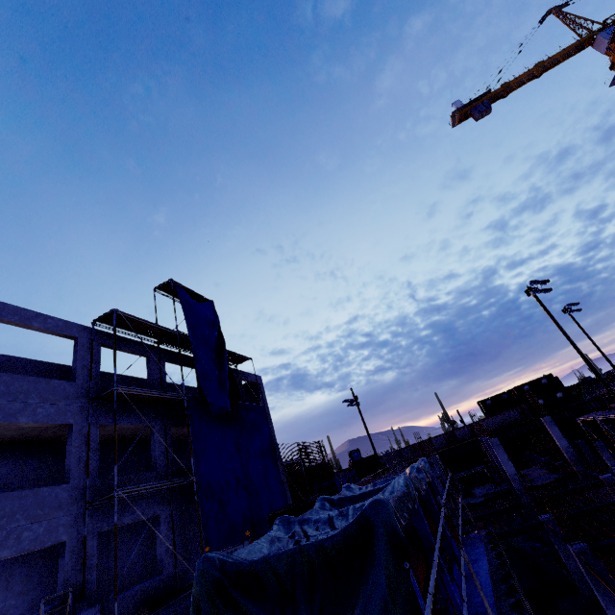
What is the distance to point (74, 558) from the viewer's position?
34.7ft

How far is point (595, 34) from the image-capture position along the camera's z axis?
47906 millimetres

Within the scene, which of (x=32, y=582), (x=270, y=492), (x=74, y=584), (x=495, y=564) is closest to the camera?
(x=495, y=564)

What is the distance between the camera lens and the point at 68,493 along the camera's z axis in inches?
445

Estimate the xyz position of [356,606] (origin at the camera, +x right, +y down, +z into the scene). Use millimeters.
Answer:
(411, 2489, 2557)

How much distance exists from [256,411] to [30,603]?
12841 millimetres

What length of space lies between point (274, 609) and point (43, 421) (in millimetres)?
12983

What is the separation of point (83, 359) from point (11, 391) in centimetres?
306

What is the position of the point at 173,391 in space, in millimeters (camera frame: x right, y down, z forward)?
(-10313, 6469, 23656)

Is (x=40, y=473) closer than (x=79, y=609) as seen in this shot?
No

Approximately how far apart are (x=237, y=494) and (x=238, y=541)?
2.06 m

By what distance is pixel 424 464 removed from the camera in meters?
7.42

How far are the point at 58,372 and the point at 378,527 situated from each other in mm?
20009

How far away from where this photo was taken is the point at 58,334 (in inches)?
542

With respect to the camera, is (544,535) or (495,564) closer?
(495,564)

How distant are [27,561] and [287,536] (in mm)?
15166

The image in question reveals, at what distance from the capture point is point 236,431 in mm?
18891

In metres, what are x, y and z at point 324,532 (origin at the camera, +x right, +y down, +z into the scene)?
(0.24, 3.25, 4.44)

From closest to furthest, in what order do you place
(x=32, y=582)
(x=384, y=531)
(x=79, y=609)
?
(x=384, y=531) < (x=79, y=609) < (x=32, y=582)

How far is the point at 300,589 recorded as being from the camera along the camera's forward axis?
10.0 ft

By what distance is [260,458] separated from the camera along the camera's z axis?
65.0ft

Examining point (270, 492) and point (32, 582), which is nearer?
point (32, 582)

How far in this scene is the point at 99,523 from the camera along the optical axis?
38.5 feet
